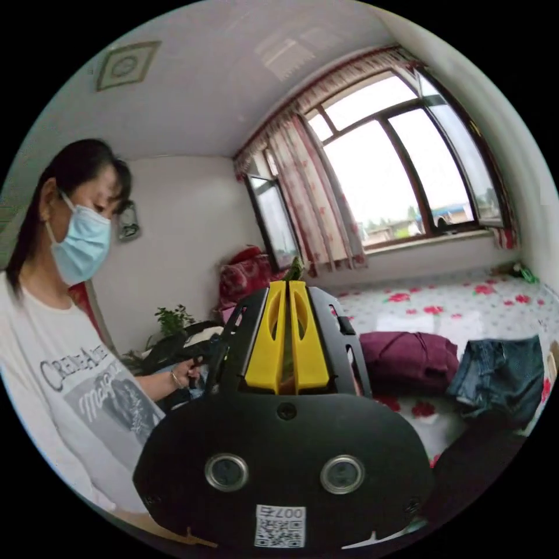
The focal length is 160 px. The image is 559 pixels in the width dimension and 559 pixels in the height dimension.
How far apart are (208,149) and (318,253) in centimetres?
222.0

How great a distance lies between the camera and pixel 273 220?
7.074ft

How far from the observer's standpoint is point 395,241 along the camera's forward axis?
1.539 metres

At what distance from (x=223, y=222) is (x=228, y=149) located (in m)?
1.222

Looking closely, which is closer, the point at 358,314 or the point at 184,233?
the point at 358,314

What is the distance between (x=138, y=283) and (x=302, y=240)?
2.064 m

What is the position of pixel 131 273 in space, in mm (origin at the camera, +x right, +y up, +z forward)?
(-1652, 131, 1419)

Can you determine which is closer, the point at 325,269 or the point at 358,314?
the point at 358,314

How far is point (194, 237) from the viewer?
1.871 m

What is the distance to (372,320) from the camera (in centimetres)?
101.3

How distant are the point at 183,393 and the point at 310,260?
6.356ft

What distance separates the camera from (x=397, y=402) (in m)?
0.400

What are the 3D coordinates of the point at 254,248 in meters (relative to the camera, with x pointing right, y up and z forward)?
(-0.300, 0.467, 2.053)

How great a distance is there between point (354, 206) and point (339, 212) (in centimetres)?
40.2

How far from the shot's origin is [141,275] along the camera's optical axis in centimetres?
149.1

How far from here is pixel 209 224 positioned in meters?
1.976

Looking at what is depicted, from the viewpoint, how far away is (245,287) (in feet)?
5.930

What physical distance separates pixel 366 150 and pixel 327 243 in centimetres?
126.4

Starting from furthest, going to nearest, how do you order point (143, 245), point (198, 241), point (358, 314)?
point (198, 241) > point (143, 245) > point (358, 314)

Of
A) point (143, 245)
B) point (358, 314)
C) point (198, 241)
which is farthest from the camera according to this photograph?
point (198, 241)

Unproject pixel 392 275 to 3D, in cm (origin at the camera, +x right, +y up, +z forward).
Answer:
(123.7, 10.6, 152.2)

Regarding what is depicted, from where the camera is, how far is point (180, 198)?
173.9 centimetres

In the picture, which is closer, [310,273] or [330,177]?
[330,177]
